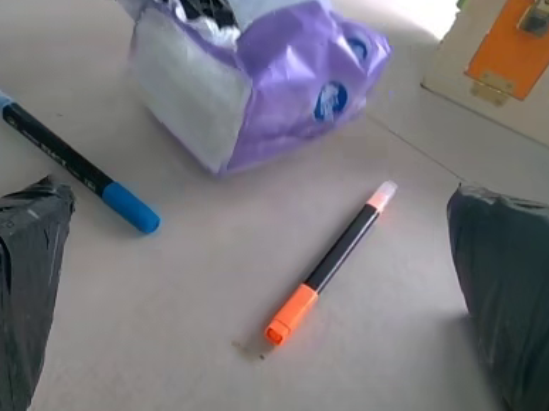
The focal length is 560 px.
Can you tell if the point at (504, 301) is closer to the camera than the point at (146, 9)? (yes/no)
Yes
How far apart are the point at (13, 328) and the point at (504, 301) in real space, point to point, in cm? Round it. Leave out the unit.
7
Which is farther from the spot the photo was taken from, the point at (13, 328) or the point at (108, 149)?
point at (108, 149)
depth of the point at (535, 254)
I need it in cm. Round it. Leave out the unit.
8
